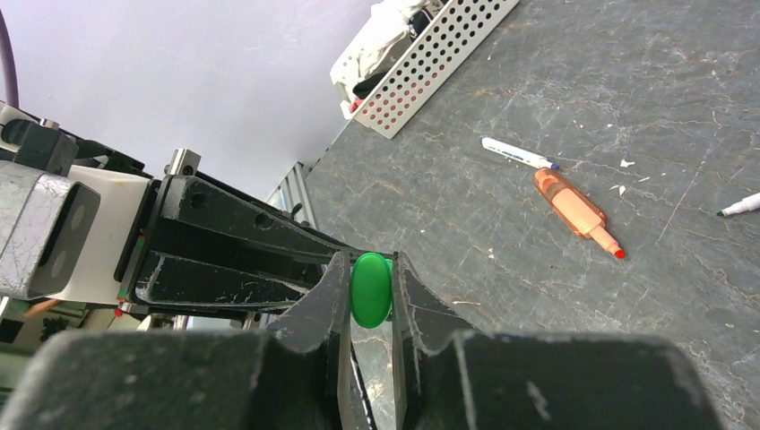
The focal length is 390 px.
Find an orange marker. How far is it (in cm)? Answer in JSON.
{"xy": [582, 215], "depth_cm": 32.4}
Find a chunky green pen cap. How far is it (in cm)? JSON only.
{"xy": [370, 275], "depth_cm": 13.3}
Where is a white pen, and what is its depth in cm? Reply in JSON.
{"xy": [497, 147], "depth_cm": 43.3}
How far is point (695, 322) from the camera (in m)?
0.251
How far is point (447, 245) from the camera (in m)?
0.440
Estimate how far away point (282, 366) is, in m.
0.044
